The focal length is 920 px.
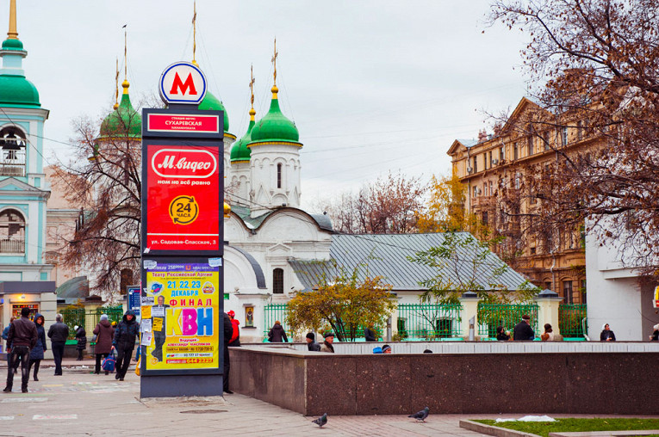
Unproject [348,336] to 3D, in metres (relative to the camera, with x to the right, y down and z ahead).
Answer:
(0.66, 4.14, 32.03)

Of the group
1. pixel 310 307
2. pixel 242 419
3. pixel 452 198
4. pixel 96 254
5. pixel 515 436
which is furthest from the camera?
pixel 452 198

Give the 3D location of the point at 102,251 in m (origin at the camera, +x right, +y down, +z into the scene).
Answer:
(-10.09, 1.47, 40.59)

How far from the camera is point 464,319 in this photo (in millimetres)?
37000

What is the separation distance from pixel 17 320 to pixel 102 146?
31.3m

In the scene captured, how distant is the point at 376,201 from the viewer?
75.2 meters

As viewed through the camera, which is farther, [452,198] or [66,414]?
[452,198]

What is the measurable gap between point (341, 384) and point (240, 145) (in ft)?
179

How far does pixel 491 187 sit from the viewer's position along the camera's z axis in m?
77.3

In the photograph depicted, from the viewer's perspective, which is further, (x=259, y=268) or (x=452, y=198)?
(x=452, y=198)

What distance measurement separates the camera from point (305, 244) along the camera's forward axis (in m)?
52.3

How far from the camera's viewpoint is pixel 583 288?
2493 inches

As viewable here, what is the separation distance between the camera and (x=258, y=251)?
51812 mm

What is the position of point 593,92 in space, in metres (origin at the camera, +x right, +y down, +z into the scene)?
(4.21, -2.01, 14.57)

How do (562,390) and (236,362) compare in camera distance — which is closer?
(562,390)

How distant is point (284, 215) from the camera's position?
5216cm

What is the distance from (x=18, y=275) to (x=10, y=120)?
8.16 m

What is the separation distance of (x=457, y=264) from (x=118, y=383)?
32.0 m

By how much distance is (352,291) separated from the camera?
3102 centimetres

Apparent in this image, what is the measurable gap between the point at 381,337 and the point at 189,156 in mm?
21866

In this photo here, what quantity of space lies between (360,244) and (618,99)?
40357 mm

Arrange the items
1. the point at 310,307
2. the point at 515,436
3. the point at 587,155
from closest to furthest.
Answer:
1. the point at 515,436
2. the point at 587,155
3. the point at 310,307

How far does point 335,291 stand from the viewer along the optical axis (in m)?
31.2
